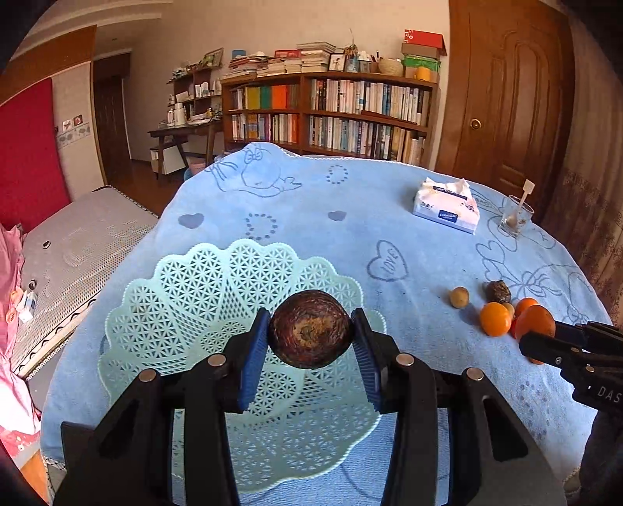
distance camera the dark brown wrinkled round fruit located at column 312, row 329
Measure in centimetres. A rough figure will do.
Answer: 11
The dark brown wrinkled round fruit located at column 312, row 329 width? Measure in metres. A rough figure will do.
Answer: 0.04
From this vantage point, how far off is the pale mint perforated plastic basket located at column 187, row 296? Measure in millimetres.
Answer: 209
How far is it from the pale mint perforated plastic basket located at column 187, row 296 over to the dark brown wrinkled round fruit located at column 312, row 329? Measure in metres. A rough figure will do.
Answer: 0.16
